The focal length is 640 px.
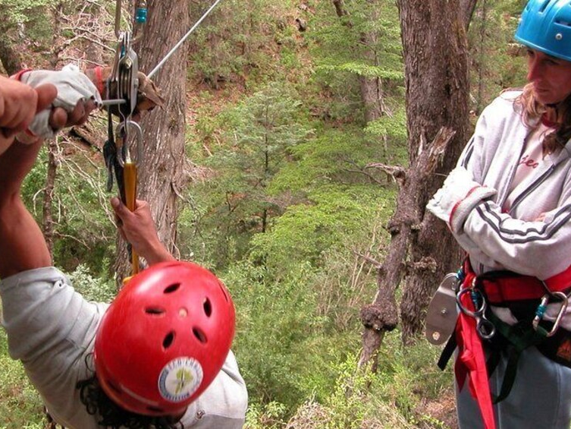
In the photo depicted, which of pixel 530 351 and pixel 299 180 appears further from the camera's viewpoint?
pixel 299 180

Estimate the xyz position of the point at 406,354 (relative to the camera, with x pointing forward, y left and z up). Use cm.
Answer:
(599, -114, -131)

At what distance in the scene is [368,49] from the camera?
48.6ft

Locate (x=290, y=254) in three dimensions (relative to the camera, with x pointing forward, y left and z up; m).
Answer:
(12.05, -0.09, -0.76)

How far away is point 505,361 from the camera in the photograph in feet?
7.33

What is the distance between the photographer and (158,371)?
1655mm

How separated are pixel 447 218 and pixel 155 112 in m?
4.83

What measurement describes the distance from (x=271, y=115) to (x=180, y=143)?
361 inches

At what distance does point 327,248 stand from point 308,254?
59 centimetres

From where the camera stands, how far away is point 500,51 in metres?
20.0

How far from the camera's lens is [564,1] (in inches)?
82.7

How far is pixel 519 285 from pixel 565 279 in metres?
0.15

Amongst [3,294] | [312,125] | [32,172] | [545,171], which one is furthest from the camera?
[312,125]

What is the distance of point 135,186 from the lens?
219 centimetres

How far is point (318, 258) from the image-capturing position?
12113mm

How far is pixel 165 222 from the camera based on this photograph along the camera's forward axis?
6799 mm

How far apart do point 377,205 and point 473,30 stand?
9.21 m

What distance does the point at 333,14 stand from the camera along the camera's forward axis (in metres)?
19.1

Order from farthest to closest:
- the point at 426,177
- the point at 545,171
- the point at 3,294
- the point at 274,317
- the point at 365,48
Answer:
the point at 365,48
the point at 274,317
the point at 426,177
the point at 545,171
the point at 3,294

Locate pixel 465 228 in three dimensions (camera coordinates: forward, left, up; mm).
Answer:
(2175, -614, -46)

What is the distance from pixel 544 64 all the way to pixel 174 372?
60.7 inches

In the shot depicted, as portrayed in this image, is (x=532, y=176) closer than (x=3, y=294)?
No

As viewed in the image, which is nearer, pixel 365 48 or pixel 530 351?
pixel 530 351
